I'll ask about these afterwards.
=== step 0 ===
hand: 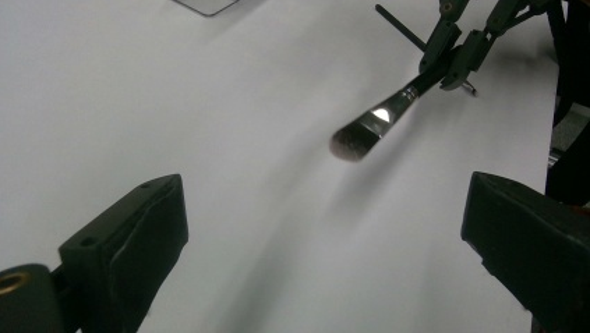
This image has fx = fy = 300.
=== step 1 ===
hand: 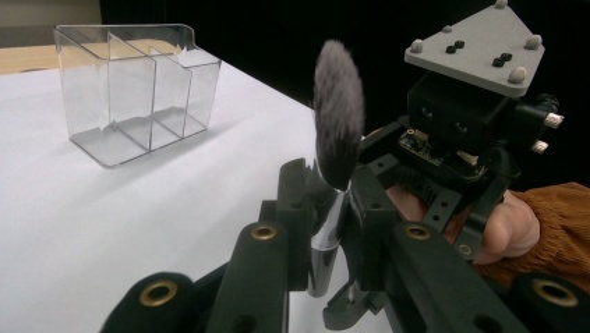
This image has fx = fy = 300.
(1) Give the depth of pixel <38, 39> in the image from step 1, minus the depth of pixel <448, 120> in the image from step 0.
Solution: 39.6 inches
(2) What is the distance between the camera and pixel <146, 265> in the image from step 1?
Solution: 8.2 inches
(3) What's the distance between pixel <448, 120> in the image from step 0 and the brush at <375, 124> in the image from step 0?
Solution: 4.9 inches
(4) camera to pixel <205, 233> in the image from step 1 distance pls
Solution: 9.6 inches
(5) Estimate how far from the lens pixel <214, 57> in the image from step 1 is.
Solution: 12.4 inches
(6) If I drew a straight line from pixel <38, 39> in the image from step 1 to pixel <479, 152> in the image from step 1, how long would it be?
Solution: 66.3 inches
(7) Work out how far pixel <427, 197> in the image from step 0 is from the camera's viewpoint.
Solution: 8.0 inches
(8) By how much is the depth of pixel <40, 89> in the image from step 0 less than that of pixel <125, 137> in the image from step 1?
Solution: 1.7 inches
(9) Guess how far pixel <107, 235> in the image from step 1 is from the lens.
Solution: 8.5 inches
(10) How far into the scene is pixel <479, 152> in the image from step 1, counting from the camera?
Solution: 6.4 inches
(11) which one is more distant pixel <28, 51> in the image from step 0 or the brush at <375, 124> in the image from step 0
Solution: pixel <28, 51> in the image from step 0
